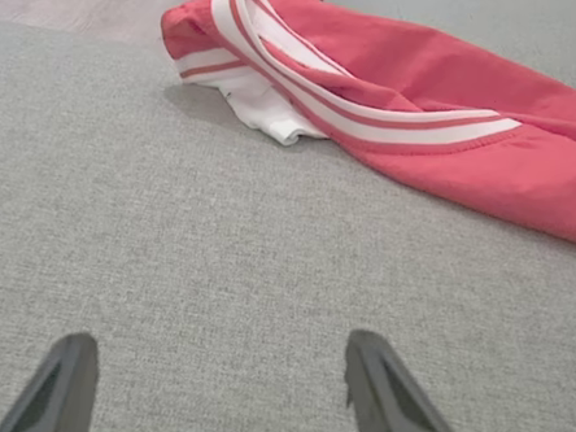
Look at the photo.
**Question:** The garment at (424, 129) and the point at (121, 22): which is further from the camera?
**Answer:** The point at (121, 22) is the more distant one.

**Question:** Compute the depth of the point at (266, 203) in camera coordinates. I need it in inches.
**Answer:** It's 10.4 inches away.

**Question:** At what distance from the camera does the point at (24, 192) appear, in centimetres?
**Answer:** The point at (24, 192) sits about 24.0 centimetres away.

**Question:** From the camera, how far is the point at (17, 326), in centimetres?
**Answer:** Approximately 18.3 centimetres.

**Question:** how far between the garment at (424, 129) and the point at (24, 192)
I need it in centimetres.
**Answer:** Roughly 18.0 centimetres.

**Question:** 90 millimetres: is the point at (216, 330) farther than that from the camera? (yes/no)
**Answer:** Yes.

